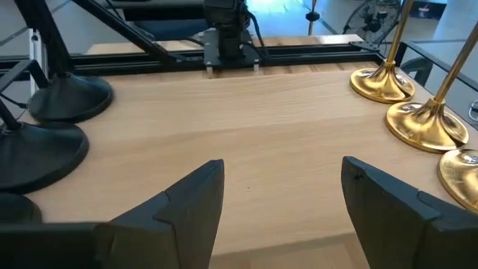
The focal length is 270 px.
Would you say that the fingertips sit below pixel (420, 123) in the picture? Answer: Yes.
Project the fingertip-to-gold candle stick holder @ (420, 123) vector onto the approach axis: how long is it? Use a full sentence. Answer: In the gripper's forward direction, the gap from the tips to the gold candle stick holder @ (420, 123) measures 11.8 centimetres.
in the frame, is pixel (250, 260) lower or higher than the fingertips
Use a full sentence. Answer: In the frame, pixel (250, 260) appears lower than the fingertips.
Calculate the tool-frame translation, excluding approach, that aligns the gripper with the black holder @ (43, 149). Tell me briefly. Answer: You'd move 16.3 centimetres left and 2.7 centimetres down.
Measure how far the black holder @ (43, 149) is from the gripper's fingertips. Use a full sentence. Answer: The gap between the jaw tips and the black holder @ (43, 149) is about 17.9 centimetres.
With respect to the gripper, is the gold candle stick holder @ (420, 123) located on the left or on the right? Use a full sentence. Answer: Relative to the end effector, the gold candle stick holder @ (420, 123) falls on the right.
